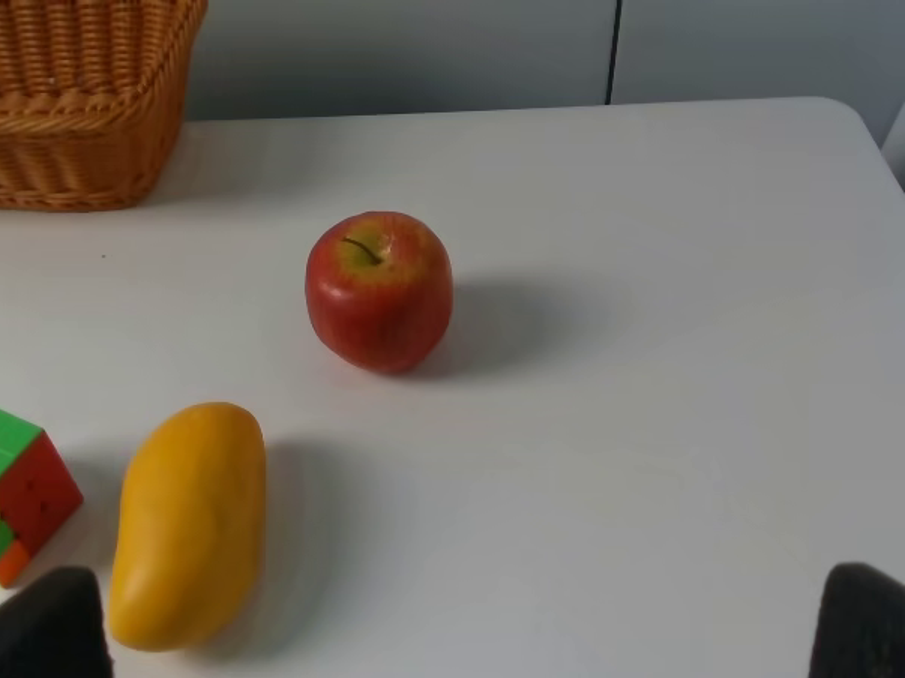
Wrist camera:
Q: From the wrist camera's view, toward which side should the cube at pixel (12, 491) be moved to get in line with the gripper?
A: Right
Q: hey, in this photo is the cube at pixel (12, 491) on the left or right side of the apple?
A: Left
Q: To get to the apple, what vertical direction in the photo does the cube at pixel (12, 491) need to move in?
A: Up
